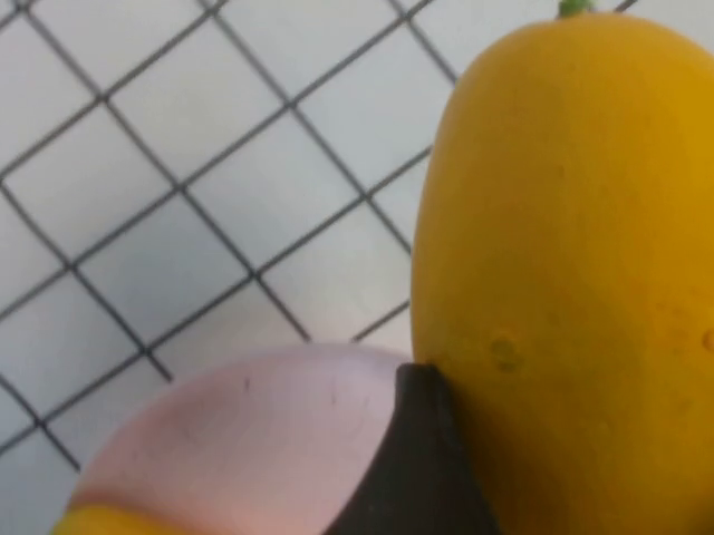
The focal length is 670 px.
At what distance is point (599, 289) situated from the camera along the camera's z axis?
0.275 feet

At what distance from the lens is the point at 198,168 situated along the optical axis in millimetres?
223

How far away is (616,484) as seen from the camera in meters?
0.083

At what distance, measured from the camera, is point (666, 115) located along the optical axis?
8.8cm

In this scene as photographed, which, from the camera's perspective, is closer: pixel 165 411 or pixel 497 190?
pixel 497 190

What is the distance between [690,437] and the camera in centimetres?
8.1

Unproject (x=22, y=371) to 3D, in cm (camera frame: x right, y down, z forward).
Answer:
(-11.4, 3.3, 23.5)

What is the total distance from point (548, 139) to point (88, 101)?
17.7cm

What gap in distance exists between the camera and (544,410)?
0.283 ft

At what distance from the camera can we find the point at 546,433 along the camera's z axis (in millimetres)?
86

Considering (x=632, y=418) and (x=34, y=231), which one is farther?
(x=34, y=231)

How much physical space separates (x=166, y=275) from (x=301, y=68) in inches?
3.23

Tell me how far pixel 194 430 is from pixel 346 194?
95mm

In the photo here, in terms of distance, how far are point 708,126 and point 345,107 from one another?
14.2 centimetres

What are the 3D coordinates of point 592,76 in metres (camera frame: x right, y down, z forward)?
(0.033, -0.027, 0.092)

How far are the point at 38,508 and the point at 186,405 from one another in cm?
7.0

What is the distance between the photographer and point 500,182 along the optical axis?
94 millimetres

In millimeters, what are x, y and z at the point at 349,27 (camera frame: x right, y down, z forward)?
(-1, -79, 214)

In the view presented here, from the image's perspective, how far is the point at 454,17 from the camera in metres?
0.211

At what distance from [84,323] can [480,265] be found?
176 millimetres
